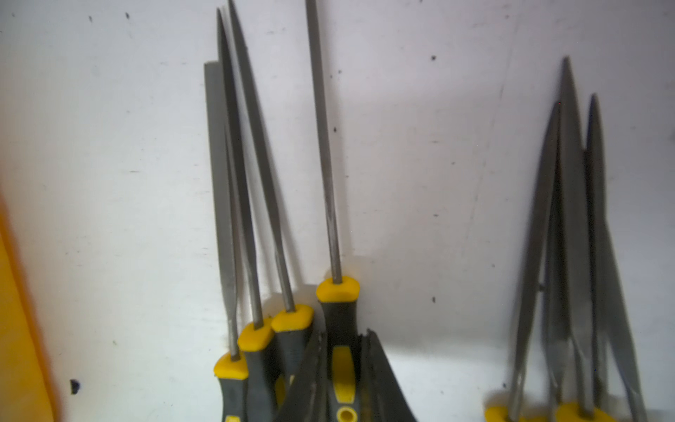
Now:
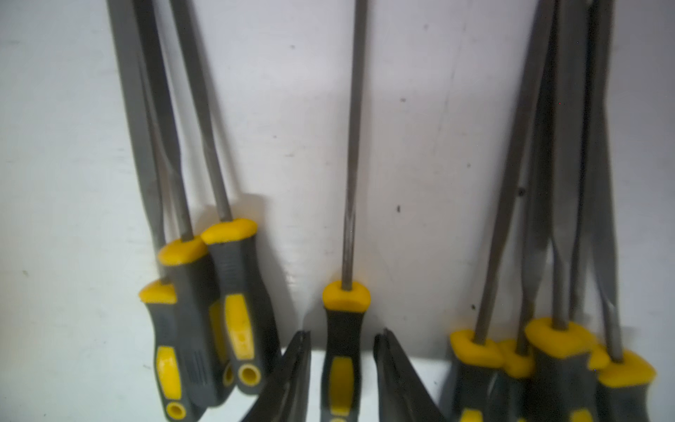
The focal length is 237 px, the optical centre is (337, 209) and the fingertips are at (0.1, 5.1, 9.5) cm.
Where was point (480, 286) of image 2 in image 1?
[510, 370]
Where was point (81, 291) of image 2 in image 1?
[156, 360]
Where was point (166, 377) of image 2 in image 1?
out of view
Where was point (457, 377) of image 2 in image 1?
out of view
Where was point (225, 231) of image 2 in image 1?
[290, 321]
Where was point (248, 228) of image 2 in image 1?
[309, 317]
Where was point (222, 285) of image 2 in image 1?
[287, 367]
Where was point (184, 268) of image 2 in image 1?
[258, 353]
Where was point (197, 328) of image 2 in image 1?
[264, 403]
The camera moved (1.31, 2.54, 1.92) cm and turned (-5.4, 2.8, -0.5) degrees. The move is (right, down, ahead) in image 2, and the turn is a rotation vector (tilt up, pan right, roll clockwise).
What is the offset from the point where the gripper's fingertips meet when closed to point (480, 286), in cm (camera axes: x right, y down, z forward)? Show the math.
Same point in image 1: (510, 370)
Lens distortion: small, but non-square pixels can throw off triangulation
Depth by eye ~ 8.7 cm
Right of the camera ~ 5.2 cm
Down from the camera ~ 2.6 cm
Offset = (right, down, depth) - fingertips = (5.2, 2.6, 8.7) - (0.1, 5.1, 9.5) = (5.1, -2.5, -0.8) cm
Between the fingers? no
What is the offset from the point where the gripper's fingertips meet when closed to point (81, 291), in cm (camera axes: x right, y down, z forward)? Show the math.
Same point in image 1: (156, 360)
Lens distortion: small
Corrected for the turn = (156, 360) rotated by (5.4, -2.8, 0.5) degrees = (146, 334)
Parallax in x = 146 - 81 = 65 px
Pixels from centre = 146 - 337 = -191 px
Depth = (focal length * move right - pixels from centre * move ahead) / parallax = (237 * 1.31 - (-191) * 1.92) / 65 = (310.47 - (-366.72)) / 65 = 677.19 / 65 = 10.4 cm
Right of the camera ~ -11.3 cm
Down from the camera ~ 3.4 cm
Offset = (right, down, depth) - fingertips = (-11.3, 3.4, 10.4) - (0.1, 5.1, 9.5) = (-11.4, -1.7, 0.9) cm
Between the fingers? no
